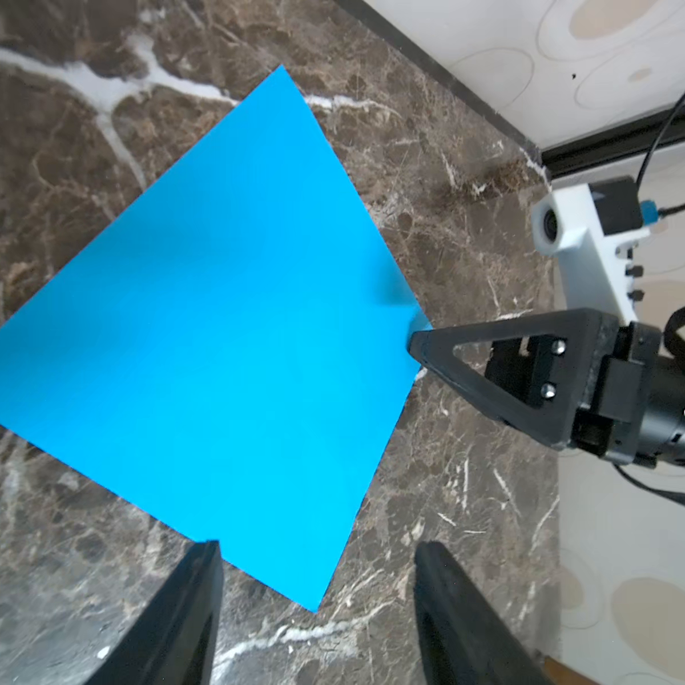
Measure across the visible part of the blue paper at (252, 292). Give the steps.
Physical size: about 19.0 cm
Edges: (127, 500), (335, 156)
Size in the image = sqrt((335 - 127)^2 + (500 - 156)^2) = 402 px
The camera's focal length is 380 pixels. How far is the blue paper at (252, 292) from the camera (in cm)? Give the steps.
Distance from the camera = focal length * physical size / size in the image = 380 * 19.0 / 402 = 18.0 cm
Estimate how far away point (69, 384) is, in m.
0.132
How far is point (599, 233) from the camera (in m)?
0.200
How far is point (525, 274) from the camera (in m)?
0.410
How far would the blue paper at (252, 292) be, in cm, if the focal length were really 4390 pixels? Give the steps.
Distance from the camera = focal length * physical size / size in the image = 4390 * 19.0 / 402 = 207.5 cm
